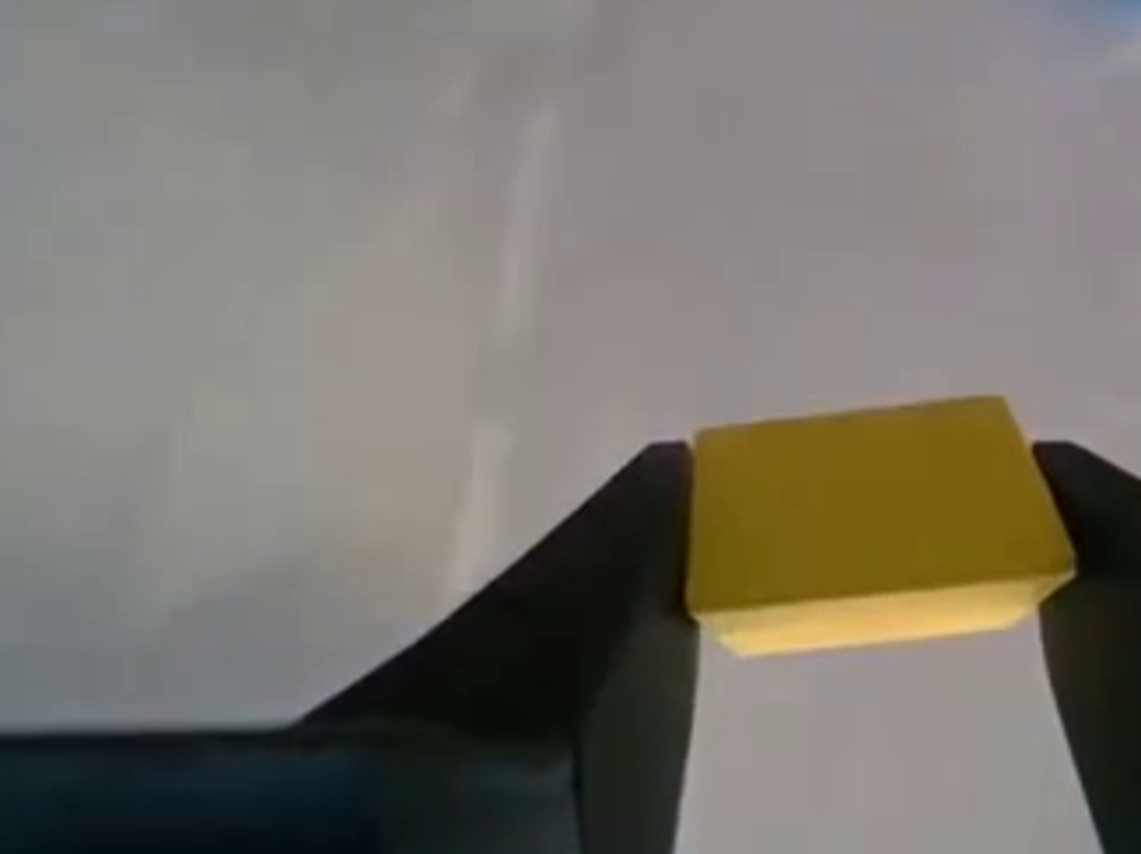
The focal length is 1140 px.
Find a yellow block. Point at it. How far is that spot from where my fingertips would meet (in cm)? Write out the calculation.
Where the fingertips would meet: at (854, 521), depth: about 10.9 cm
Yellow block: at (873, 526), depth: about 9.4 cm
Ahead = object depth - fingertip depth = 9.4 - 10.9 = -1.5 cm
Right of the fingertips: about 0.0 cm
Down from the fingertips: about -0.2 cm
Distance = sqrt(ahead^2 + right^2 + down^2) = sqrt((-1.5)^2 + 0.0^2 + (-0.2)^2) = 1.5 cm
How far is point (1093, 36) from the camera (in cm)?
31.2
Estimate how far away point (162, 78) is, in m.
0.178
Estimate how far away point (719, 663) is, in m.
0.206
